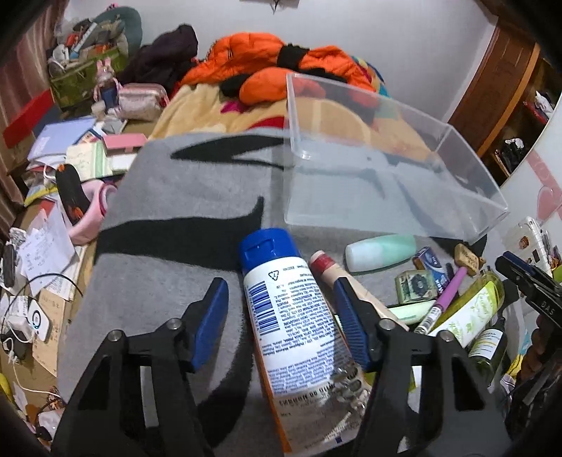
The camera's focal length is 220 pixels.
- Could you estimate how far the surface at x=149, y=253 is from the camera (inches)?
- Depth: 5.2 in.
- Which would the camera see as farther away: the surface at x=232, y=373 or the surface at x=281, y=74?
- The surface at x=281, y=74, I'd say.
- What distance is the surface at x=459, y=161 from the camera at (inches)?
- Around 8.6 in.
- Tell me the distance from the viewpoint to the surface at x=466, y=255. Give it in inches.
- Around 6.9 in.
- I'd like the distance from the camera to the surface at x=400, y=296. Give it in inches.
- Looks like 5.8 in.
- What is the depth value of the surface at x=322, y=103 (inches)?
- The depth is 8.7 in.
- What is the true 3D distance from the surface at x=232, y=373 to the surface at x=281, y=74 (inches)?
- About 21.7 in apart.
